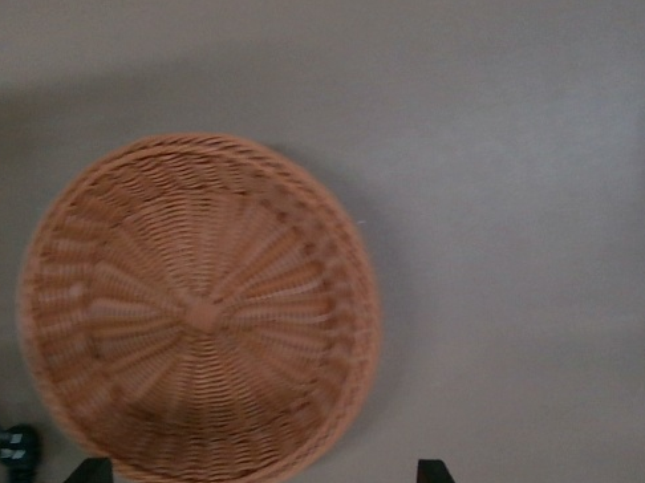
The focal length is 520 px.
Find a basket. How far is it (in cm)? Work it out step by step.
Position in the image: (199, 315)
Opposite edges: (20, 315), (378, 315)
Apparent span = 378 − 20 = 358 px
True span ≈ 29.2 cm
Distance from the camera = focal length × true span ÷ apparent span = 520 × 29.2 ÷ 358 = 42.4 cm
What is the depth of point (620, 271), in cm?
43.0
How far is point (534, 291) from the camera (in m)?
0.438
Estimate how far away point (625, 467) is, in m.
0.453
